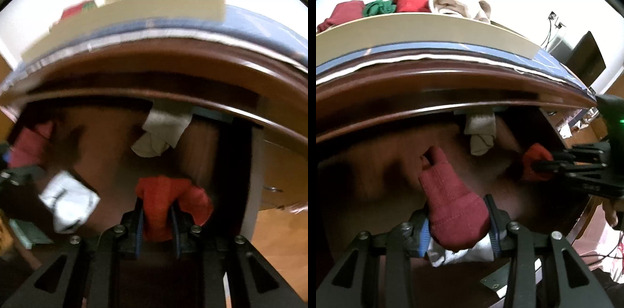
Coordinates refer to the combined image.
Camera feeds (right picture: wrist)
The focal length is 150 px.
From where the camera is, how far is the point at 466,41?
0.129 m

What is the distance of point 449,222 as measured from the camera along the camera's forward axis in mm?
80

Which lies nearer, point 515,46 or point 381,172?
point 515,46

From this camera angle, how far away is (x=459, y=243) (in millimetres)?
78

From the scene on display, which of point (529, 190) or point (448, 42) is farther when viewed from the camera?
point (529, 190)

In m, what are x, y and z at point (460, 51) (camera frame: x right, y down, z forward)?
(-0.007, -0.101, 0.117)

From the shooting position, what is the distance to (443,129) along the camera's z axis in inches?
11.28

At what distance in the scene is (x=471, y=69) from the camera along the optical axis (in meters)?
0.111

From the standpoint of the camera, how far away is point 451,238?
0.078 metres

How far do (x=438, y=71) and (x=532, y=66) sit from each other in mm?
151

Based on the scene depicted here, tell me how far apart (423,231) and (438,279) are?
15.9 cm

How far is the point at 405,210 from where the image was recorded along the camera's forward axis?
193 mm

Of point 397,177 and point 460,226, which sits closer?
point 460,226

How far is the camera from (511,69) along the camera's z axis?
14.3 cm

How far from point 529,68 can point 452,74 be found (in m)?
0.126

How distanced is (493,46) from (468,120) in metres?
0.165

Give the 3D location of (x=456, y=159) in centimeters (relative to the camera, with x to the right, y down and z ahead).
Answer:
(-2.5, 1.0, 26.3)
